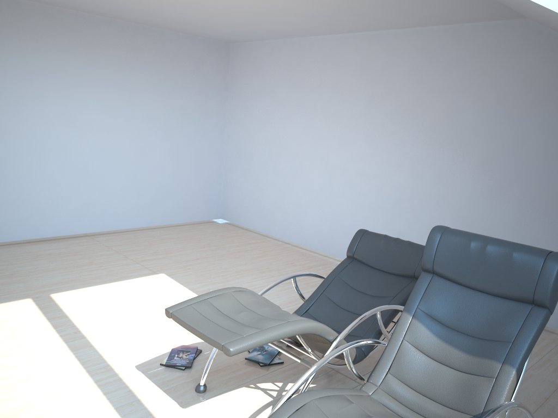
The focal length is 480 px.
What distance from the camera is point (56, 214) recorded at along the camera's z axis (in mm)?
6368

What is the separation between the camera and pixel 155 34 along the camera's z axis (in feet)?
22.5

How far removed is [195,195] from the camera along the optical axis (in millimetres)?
7853

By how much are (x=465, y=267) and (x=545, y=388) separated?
1.61 m

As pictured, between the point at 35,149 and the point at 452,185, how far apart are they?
5022mm

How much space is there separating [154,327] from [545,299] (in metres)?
2.96

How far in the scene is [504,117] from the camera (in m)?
4.82

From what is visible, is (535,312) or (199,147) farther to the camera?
(199,147)

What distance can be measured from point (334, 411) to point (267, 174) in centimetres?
540

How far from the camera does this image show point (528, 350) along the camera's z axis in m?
2.36

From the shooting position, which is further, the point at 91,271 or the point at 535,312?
the point at 91,271

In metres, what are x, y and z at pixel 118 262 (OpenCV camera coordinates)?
(-1.89, 0.63, 5.70)

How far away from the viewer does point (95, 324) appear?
4.04 m

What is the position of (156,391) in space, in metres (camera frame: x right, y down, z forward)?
(-0.80, 1.19, 3.16)

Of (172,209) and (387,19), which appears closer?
(387,19)

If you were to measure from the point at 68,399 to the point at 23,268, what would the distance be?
107 inches

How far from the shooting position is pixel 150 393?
313 cm

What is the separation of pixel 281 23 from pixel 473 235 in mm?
4030

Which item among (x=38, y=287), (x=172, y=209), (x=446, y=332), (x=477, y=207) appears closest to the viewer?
(x=446, y=332)

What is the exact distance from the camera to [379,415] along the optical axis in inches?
93.1

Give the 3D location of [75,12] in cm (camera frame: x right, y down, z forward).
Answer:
(-255, -247, 606)

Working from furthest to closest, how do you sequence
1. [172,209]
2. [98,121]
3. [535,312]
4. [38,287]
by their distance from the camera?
1. [172,209]
2. [98,121]
3. [38,287]
4. [535,312]

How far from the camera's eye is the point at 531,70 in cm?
462
